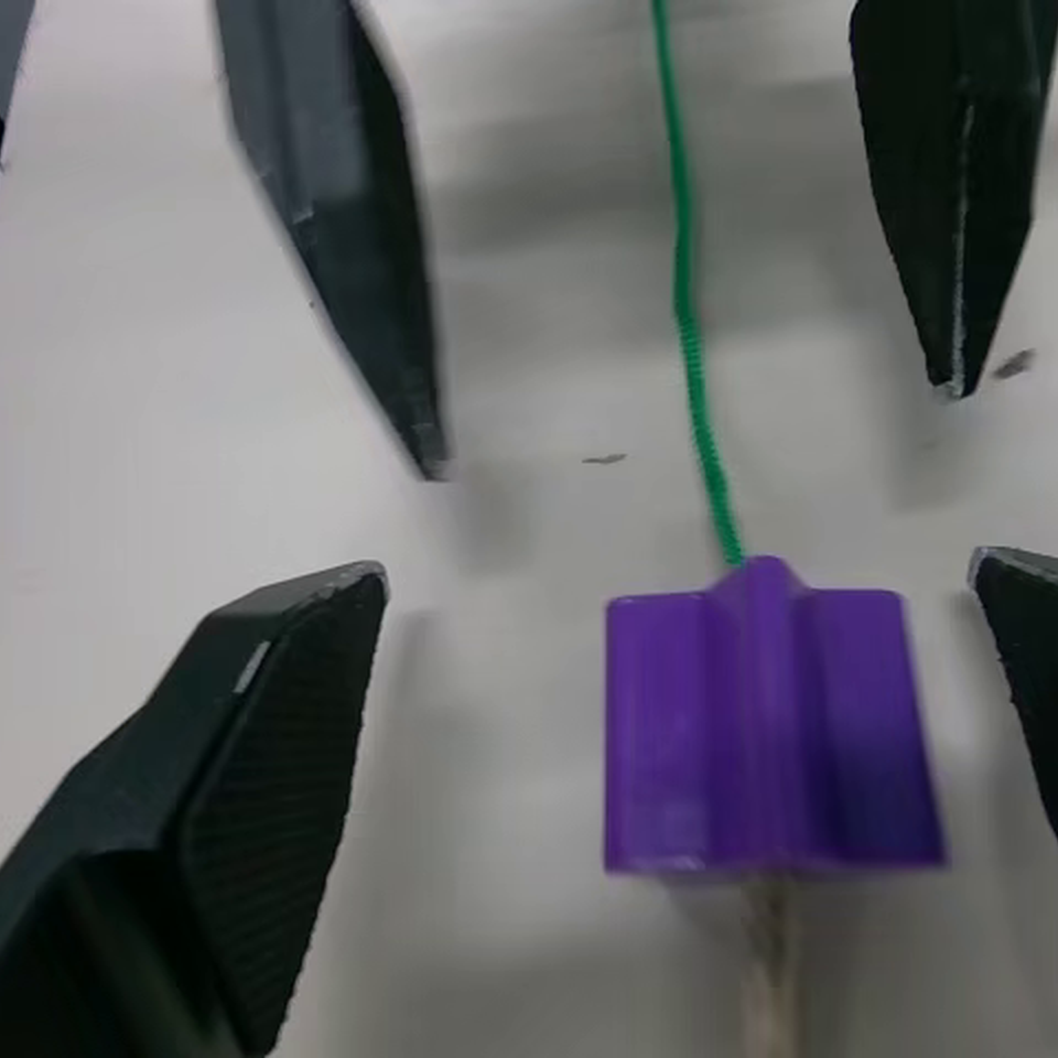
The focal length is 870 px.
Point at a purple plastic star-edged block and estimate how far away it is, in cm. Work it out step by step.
Pixel: (763, 750)
Endpoints: (774, 558), (774, 869)
Size in the image = 869 - 558 = 311 px
True size ~ 2.9 cm
Depth = focal length * true size / size in the image = 870 * 2.9 / 311 = 8.1 cm
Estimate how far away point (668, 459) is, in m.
0.124
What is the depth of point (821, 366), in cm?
12.8
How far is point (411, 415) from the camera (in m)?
0.097
